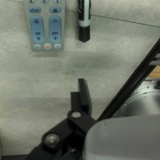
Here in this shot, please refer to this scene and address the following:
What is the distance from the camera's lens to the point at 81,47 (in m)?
0.264

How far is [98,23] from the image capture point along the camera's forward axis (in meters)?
0.235

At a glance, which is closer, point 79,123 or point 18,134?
point 79,123

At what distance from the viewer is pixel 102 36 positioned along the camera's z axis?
25.3 centimetres

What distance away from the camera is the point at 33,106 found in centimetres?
38.0

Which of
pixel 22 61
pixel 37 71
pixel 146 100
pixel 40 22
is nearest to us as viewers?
pixel 40 22

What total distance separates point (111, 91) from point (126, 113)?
0.111m

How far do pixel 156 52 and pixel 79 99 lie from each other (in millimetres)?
210

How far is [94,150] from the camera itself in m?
0.069

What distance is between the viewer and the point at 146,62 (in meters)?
0.303

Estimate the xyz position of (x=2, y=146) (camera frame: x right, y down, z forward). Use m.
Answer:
(-0.269, 0.233, 0.544)

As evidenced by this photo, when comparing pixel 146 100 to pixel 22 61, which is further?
pixel 146 100

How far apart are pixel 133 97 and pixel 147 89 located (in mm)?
38

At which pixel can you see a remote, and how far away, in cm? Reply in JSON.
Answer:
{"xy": [46, 26], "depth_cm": 20.1}

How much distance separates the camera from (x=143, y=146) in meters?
0.068

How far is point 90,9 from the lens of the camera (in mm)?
202

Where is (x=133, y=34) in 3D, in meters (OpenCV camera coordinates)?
(0.085, -0.073, 0.259)

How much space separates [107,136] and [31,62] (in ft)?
0.748
